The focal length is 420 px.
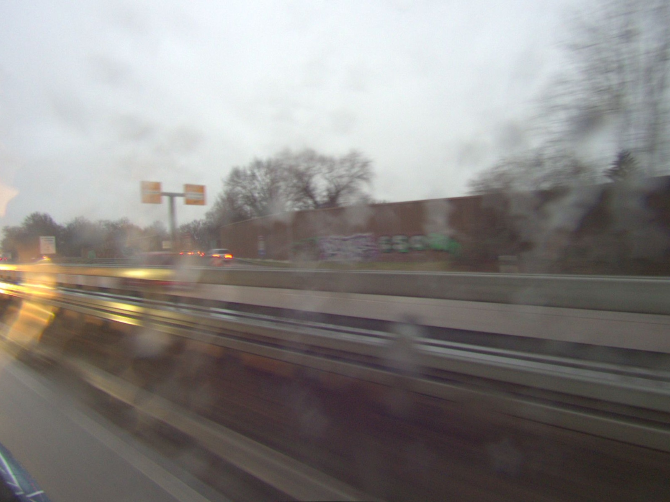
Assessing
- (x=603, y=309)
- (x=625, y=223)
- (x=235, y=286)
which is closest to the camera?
(x=603, y=309)

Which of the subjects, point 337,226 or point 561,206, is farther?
point 337,226

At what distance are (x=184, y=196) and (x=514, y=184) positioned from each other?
91.3 ft

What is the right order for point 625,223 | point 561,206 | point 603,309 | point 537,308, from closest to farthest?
point 603,309, point 537,308, point 625,223, point 561,206

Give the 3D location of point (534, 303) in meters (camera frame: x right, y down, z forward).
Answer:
(1.22, 0.31, 2.57)

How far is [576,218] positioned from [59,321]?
24.3m

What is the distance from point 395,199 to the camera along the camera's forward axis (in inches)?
1336

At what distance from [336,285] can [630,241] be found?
2084cm

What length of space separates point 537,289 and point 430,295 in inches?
27.6

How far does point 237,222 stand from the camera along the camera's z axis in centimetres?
5996

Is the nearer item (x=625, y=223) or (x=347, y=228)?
(x=625, y=223)

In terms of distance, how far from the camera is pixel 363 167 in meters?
45.8

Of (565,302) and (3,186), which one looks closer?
(565,302)

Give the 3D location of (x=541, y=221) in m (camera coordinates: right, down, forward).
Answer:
(13.31, -1.82, 26.96)

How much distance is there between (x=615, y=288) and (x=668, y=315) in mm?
255

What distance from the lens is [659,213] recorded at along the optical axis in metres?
19.4

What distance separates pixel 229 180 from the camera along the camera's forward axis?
6150cm

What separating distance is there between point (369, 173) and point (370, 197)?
4.54 meters

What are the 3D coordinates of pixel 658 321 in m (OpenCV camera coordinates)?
(1.70, 0.36, 2.21)

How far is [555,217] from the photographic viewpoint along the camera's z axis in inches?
1067

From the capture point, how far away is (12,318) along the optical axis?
380 inches

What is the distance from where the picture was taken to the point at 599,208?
67.0ft

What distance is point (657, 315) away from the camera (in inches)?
86.0
